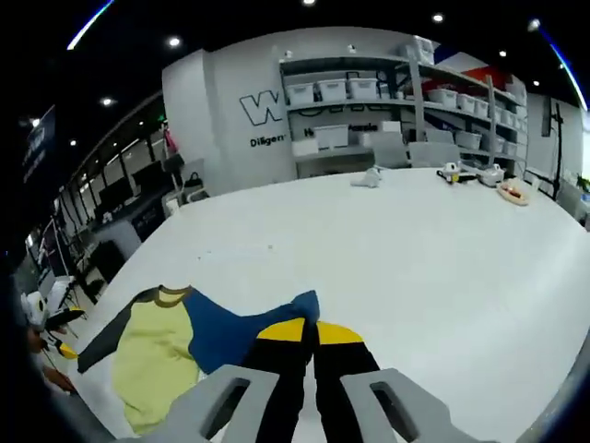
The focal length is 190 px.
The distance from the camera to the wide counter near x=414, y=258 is 0.385 m.
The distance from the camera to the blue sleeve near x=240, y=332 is 0.297 m.
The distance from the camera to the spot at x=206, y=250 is 0.555 m.
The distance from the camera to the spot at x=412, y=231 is 0.474 m.
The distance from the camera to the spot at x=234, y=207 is 0.838 m.
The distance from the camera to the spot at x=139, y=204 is 1.711 m.
